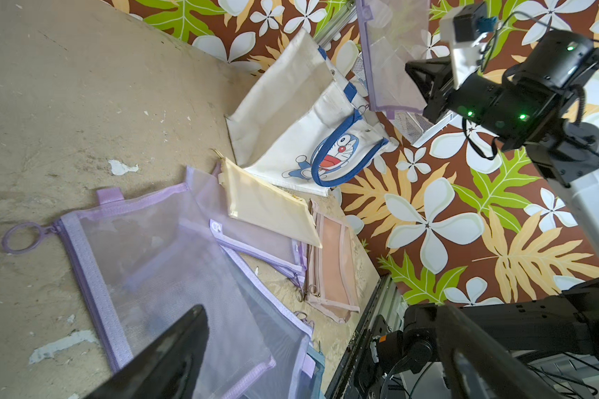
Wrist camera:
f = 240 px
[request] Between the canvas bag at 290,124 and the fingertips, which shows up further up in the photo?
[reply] In the photo, the canvas bag at 290,124 appears further up.
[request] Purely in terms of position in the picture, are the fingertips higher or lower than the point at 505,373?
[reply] In the picture, the fingertips appear higher than the point at 505,373.
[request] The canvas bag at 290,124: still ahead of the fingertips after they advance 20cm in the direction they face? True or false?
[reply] true
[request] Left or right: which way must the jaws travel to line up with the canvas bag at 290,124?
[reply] It's left for the canvas bag at 290,124.
